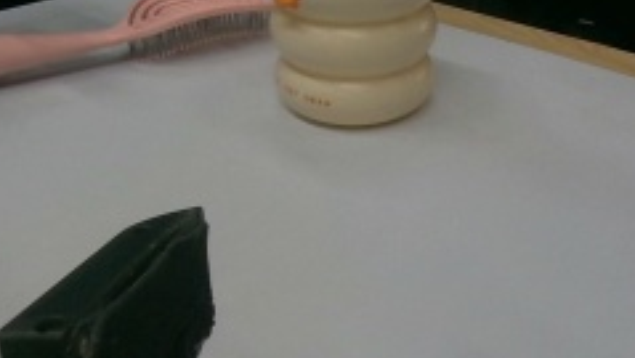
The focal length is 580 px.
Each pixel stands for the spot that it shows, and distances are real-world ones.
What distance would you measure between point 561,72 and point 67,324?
415mm

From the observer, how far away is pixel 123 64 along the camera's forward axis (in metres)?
0.459

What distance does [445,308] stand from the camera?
232 mm

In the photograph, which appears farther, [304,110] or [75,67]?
[75,67]

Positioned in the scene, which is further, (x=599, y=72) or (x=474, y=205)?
(x=599, y=72)

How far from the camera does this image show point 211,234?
284 millimetres

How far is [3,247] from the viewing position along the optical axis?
0.287 m

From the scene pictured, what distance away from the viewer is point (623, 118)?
35.1 cm

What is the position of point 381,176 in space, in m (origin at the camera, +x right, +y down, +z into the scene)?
(0.036, -0.001, 0.315)

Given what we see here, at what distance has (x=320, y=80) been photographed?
343mm

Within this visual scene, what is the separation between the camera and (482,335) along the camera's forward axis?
218 mm

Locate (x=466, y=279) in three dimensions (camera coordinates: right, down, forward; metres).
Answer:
(0.065, 0.044, 0.244)

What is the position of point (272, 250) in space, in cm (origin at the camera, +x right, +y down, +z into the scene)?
(-2.0, 3.3, 27.1)

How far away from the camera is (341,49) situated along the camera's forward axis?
324mm

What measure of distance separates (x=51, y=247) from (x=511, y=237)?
215 mm

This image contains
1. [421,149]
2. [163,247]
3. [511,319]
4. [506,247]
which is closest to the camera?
[163,247]

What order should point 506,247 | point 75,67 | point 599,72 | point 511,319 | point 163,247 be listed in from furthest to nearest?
point 75,67
point 599,72
point 506,247
point 511,319
point 163,247

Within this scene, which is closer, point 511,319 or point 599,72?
point 511,319

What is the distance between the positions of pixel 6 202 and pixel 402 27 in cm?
22.8

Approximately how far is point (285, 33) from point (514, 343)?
216 mm

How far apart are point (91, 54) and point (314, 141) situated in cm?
22.5

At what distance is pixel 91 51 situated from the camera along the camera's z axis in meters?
0.451

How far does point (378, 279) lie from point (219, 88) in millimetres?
220
